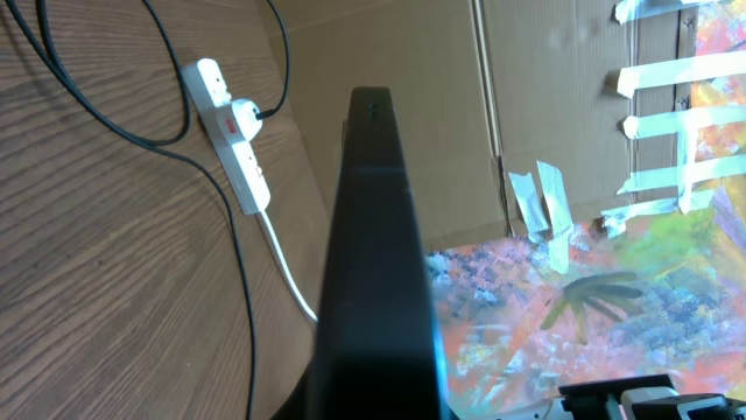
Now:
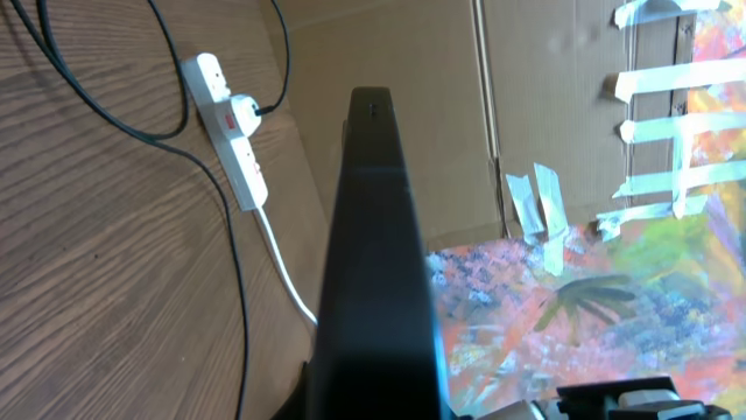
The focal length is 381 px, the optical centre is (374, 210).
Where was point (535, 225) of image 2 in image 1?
[539, 223]
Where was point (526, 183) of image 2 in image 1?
[529, 181]
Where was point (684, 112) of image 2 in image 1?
[688, 106]
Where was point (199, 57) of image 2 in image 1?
[200, 63]
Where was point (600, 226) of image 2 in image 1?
[605, 223]
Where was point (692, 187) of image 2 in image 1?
[698, 181]
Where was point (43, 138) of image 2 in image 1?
[46, 146]
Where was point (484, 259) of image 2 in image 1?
[488, 258]
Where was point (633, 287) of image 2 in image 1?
[640, 284]
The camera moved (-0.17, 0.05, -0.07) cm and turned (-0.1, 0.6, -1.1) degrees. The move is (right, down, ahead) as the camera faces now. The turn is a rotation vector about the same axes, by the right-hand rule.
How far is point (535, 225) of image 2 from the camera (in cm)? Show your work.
Match in image 1: (539, 223)
Lens distortion: small
With the camera's turn undone = (539, 223) rotated by (0.1, -0.6, 1.1) degrees = (534, 225)
Parallax in x = 534 - 535 = -1 px, too small to triangulate
Depth ≈ 97.7 cm
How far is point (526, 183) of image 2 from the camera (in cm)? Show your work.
Match in image 1: (529, 181)
Lens distortion: small
With the camera's turn undone = (529, 181) rotated by (0.1, -0.6, 1.1) degrees = (525, 183)
Parallax in x = 525 - 526 = -1 px, too small to triangulate
Depth ≈ 93.2 cm
